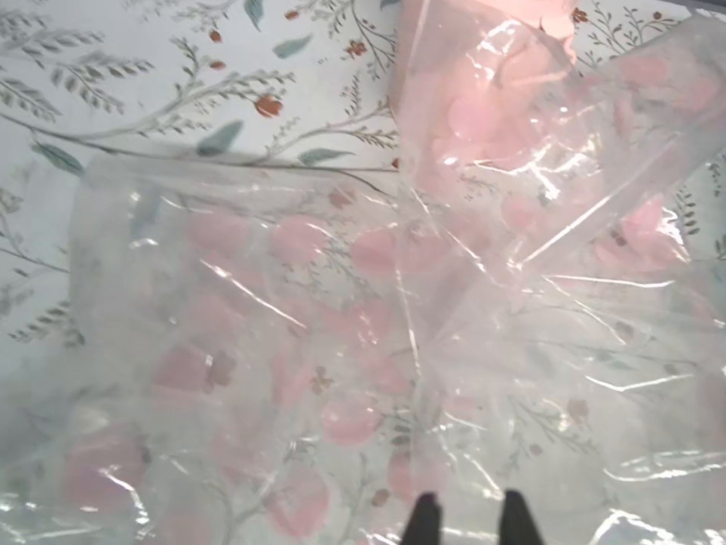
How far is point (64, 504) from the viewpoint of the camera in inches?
9.03

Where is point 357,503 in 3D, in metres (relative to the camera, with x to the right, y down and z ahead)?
(0.001, 0.091, 0.229)

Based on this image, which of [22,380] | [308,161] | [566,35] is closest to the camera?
[566,35]

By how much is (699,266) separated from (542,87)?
0.136m

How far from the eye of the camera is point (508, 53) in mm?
224

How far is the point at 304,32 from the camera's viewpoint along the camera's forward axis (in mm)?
343

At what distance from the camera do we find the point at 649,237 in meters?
0.264

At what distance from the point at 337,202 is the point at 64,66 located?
0.558 feet

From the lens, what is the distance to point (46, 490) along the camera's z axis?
0.232 metres

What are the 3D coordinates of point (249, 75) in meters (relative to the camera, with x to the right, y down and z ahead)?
(-0.066, -0.114, 0.324)

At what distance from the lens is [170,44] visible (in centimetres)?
33.0

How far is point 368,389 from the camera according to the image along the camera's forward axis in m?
0.248

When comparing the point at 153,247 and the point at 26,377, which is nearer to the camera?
the point at 26,377

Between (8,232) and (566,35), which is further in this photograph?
(8,232)

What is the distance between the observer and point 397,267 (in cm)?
27.3

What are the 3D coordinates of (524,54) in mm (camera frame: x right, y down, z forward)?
(77, -97, 224)

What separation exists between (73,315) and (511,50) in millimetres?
228

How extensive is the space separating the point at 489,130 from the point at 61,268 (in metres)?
0.213

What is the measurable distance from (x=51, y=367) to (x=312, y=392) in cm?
10.8

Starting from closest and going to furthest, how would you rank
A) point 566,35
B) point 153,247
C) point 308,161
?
point 566,35 < point 153,247 < point 308,161

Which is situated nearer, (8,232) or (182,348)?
(182,348)

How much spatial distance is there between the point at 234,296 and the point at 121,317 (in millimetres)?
47

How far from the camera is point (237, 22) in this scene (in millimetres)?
342
